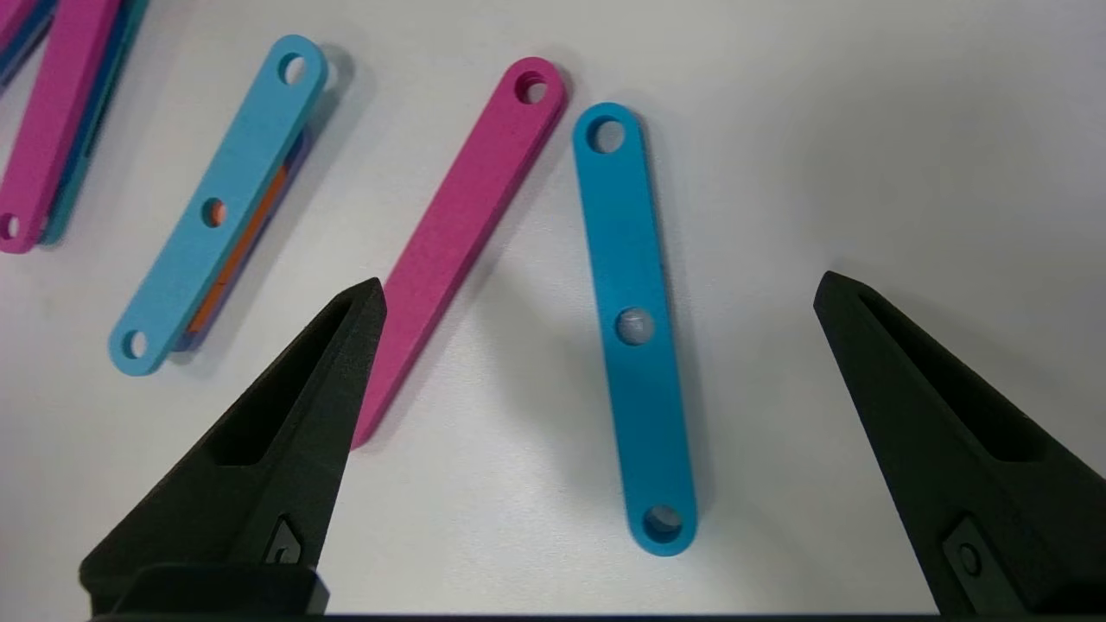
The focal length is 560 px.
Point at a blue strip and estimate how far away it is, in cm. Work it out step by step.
Location: (616, 193)
Edges: (603, 103), (668, 554)
Span in the image = sqrt((668 - 603)**2 + (554 - 103)**2) = 456 px
Real span ~ 11.7 cm
Distance = focal length * real span / span in the image = 560 * 11.7 / 456 = 14.4 cm
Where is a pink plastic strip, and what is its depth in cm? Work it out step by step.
Location: (516, 123)
Edges: (414, 233), (470, 266)
Span in the image = sqrt((470 - 414)**2 + (266 - 233)**2) = 65 px
Real span ~ 1.9 cm
Distance = focal length * real span / span in the image = 560 * 1.9 / 65 = 16.4 cm
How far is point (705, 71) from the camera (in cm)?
14.7
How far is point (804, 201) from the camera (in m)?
0.141
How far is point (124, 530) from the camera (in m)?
0.068
